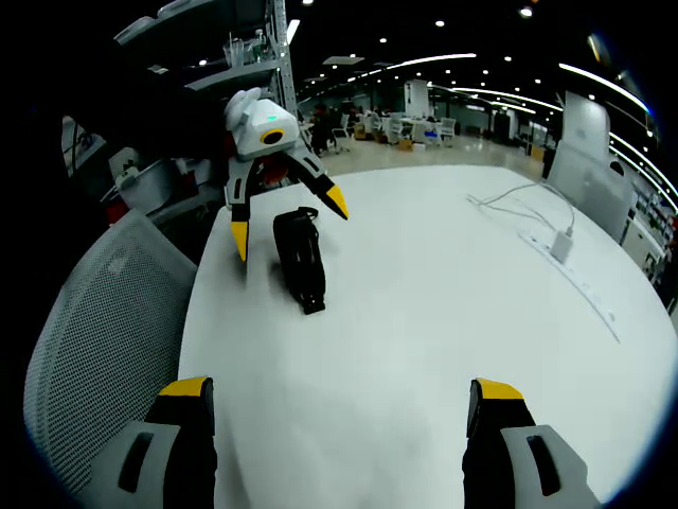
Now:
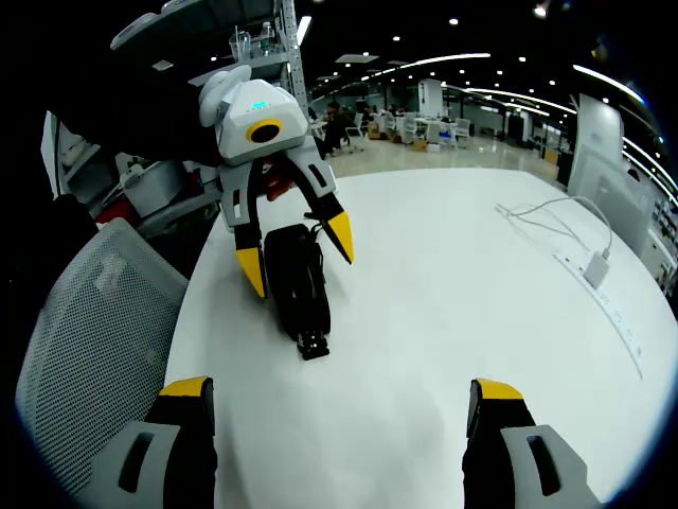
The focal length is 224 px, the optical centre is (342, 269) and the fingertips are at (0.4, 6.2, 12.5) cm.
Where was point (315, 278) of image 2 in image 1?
[313, 246]
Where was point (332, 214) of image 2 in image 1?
[327, 188]
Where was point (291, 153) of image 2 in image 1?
[288, 151]
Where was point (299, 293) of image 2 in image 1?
[302, 256]
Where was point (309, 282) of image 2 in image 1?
[309, 249]
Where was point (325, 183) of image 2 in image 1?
[318, 169]
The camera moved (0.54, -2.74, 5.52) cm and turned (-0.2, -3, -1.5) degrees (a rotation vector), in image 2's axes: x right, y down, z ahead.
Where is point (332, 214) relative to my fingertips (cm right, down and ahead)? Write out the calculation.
Same point in image 1: (327, 188)
Lens distortion: too large to triangulate
Depth by eye ≈ 20.3 cm
Right of the camera = (x - centre x) * depth / focal length = (332 - 342) * 20.3 / 224 = -0.9 cm
Down from the camera = (y - centre y) * depth / focal length = (214 - 269) * 20.3 / 224 = -5.0 cm
From the fingertips = (right, down, depth) - fingertips = (-0.9, -5.0, 20.3) - (0.4, 6.2, 12.5) = (-1.3, -11.2, 7.8) cm
Would closing now pinch that exact spot? no
